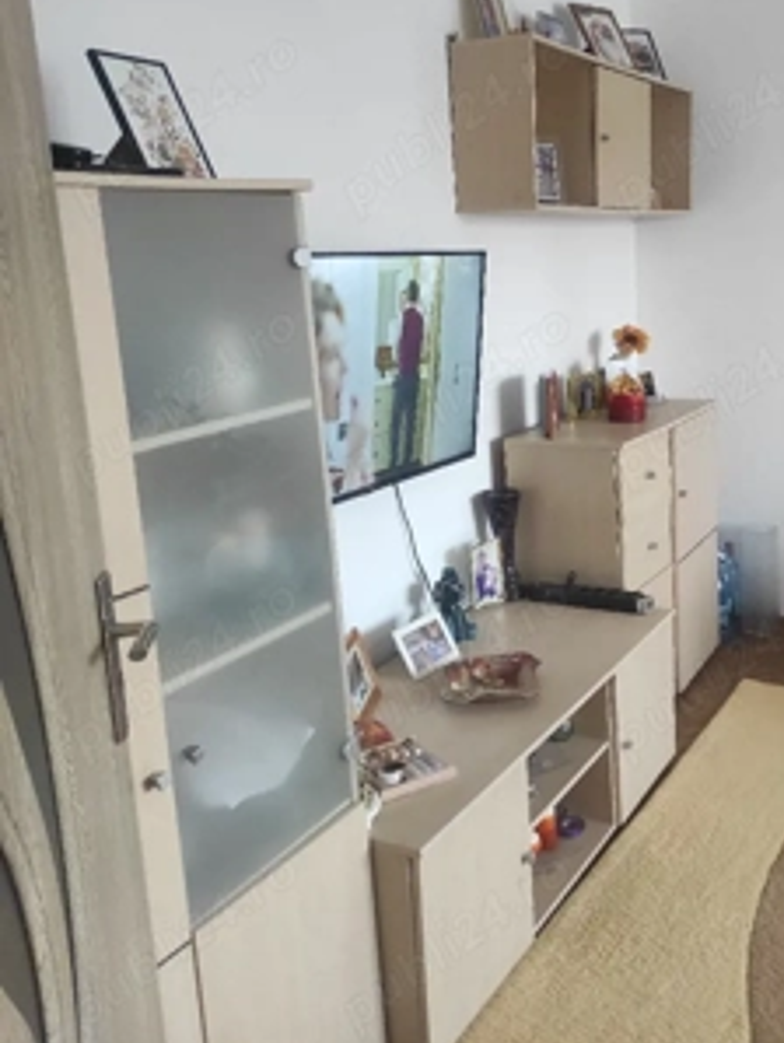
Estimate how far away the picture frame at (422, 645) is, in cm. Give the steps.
Edge pixels: (414, 619), (439, 670)
True size ≈ 14.3 cm
Apparent size = √((439 − 414)² + (670 − 619)²) = 57 px
Focal length ≈ 1010 px
Depth = focal length × true size / apparent size = 1010 × 14.3 / 57 = 253.4 cm
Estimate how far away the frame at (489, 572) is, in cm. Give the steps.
Edge pixels: (485, 540), (489, 606)
True size ≈ 19.3 cm
Apparent size = √((489 − 485)² + (606 − 540)²) = 66 px
Depth = focal length × true size / apparent size = 1010 × 19.3 / 66 = 295.3 cm
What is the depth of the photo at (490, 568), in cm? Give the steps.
Edge pixels: (486, 539), (491, 605)
True size ≈ 19.4 cm
Apparent size = √((491 − 486)² + (605 − 539)²) = 66 px
Depth = focal length × true size / apparent size = 1010 × 19.4 / 66 = 296.9 cm
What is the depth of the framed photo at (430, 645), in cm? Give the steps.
Edge pixels: (412, 619), (438, 670)
True size ≈ 14.3 cm
Apparent size = √((438 − 412)² + (670 − 619)²) = 57 px
Depth = focal length × true size / apparent size = 1010 × 14.3 / 57 = 253.4 cm
